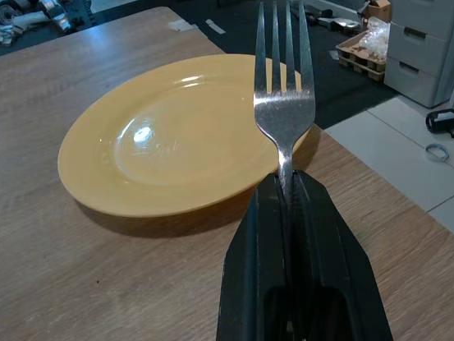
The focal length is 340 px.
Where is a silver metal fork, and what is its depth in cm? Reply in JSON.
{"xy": [284, 112], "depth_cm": 12.8}
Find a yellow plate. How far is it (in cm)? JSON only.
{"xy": [171, 143], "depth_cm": 27.4}
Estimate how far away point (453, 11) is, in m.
1.110
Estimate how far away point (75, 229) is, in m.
0.226
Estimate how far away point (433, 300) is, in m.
0.153
